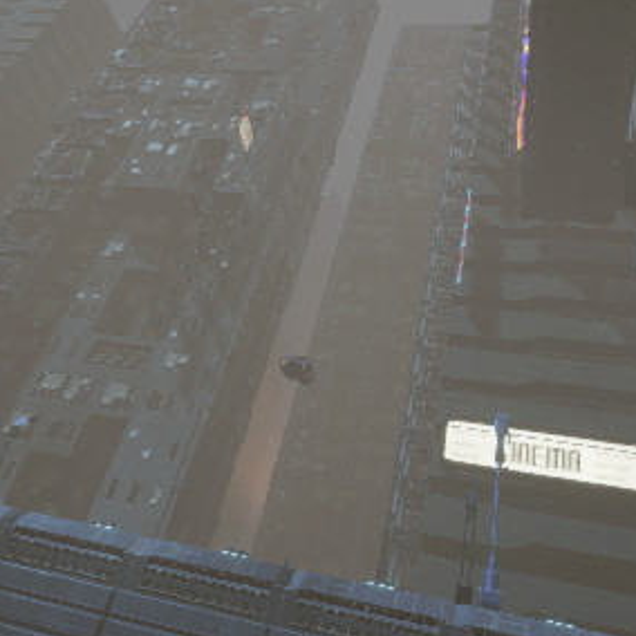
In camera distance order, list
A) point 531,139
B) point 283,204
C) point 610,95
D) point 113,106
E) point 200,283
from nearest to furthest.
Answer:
point 610,95
point 531,139
point 200,283
point 283,204
point 113,106

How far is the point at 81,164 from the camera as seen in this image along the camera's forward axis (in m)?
63.2

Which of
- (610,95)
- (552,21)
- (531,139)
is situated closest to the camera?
(552,21)

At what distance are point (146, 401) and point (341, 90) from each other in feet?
135

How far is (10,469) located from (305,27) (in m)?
50.2

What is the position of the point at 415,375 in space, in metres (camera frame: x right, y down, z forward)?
(6.45, 3.32, 49.26)

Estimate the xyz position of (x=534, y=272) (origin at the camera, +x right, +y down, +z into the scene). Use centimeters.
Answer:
(1460, -344, 4875)

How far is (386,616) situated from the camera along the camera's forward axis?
2717 cm

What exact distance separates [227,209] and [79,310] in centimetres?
1351

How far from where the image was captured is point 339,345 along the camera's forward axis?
79452 millimetres

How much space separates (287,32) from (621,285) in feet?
140

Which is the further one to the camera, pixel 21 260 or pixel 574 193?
pixel 21 260

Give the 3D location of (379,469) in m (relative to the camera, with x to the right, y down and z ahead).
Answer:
(5.75, 13.31, 71.33)

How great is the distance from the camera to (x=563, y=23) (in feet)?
118

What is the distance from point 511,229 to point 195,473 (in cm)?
2677

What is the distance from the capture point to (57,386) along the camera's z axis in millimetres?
51945

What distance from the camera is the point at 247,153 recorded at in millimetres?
57112

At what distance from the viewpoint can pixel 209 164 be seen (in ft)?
205

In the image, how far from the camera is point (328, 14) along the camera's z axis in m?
73.3

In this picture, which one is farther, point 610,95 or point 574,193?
point 574,193

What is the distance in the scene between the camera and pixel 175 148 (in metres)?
59.9

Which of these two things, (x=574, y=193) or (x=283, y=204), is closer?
(x=574, y=193)

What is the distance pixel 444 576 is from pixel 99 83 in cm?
5376
